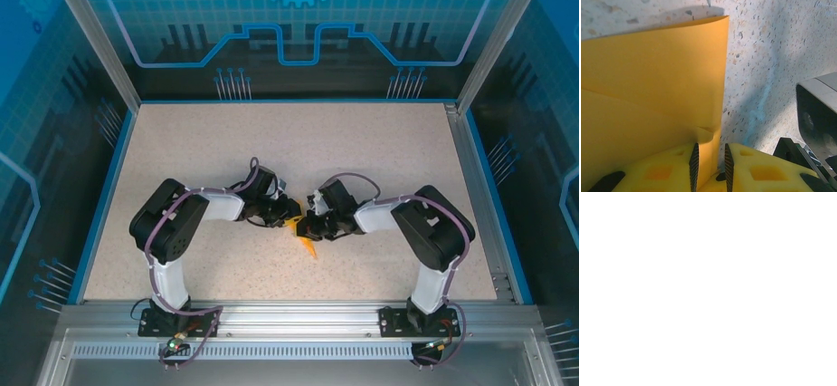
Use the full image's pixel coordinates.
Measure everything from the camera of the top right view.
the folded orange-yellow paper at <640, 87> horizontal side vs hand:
left
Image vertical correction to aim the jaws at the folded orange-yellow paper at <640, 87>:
up
